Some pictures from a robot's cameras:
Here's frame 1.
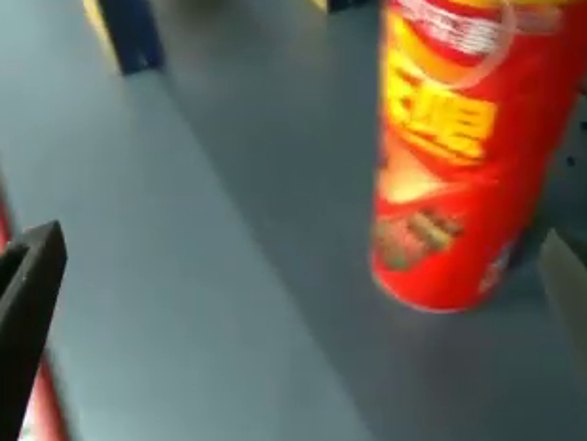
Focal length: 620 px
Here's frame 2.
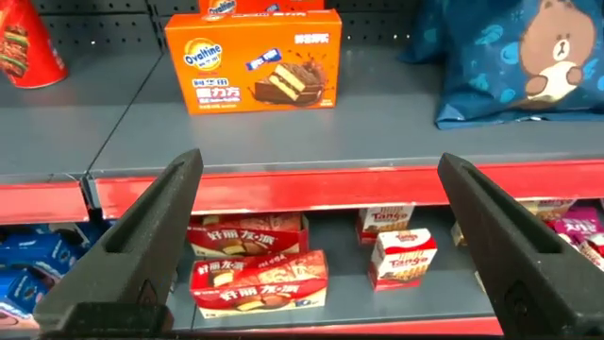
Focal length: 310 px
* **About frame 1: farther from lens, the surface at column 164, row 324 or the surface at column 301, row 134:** the surface at column 301, row 134
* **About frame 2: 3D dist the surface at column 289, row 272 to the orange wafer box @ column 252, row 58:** 14.7in
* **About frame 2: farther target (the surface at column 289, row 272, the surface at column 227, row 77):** the surface at column 289, row 272
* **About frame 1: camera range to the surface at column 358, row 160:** 15.6in
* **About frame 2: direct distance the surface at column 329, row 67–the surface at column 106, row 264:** 12.7in
